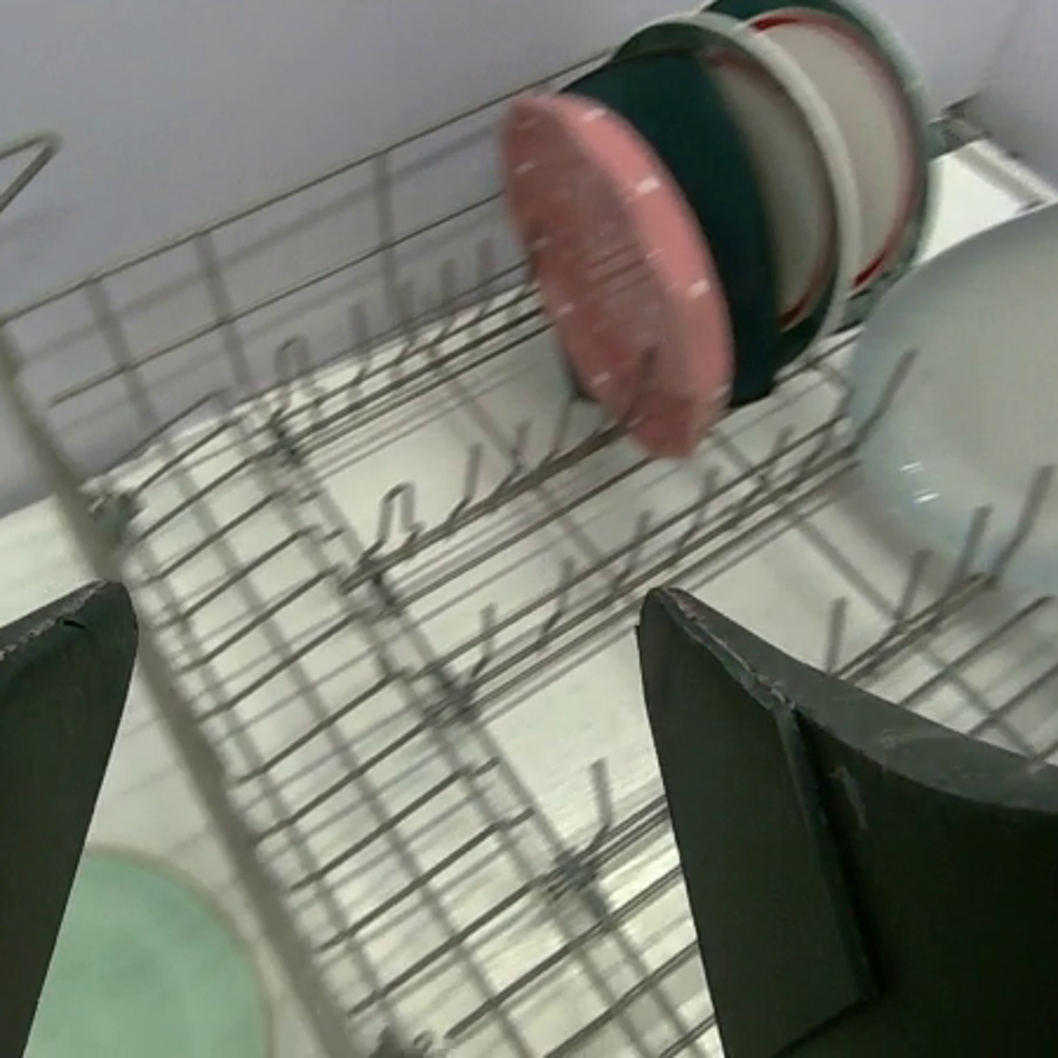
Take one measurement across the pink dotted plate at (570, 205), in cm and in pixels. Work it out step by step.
Physical size: about 17.2 cm
Edges: (562, 97), (688, 451)
Apparent size = sqrt((688 - 562)^2 + (451 - 97)^2) = 376 px
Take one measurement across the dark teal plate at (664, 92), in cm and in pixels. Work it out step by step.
Physical size: about 16.0 cm
Edges: (624, 57), (777, 343)
Apparent size = sqrt((777 - 624)^2 + (343 - 57)^2) = 324 px
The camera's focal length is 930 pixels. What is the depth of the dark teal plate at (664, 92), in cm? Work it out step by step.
Distance from the camera = focal length * physical size / apparent size = 930 * 16.0 / 324 = 45.9 cm
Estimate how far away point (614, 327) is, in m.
0.502
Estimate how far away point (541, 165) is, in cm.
47.9
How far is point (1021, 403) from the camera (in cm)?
46.0
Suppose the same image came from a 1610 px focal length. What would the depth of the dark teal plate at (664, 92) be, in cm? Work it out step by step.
Distance from the camera = focal length * physical size / apparent size = 1610 * 16.0 / 324 = 79.5 cm
